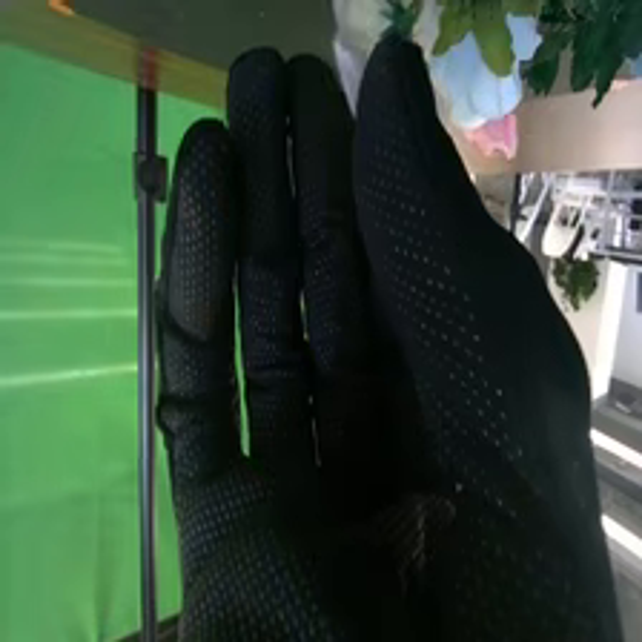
depth at the spot at pixel <153, 144>: 37.6 cm
the spot at pixel <150, 465> depth: 41.0 cm
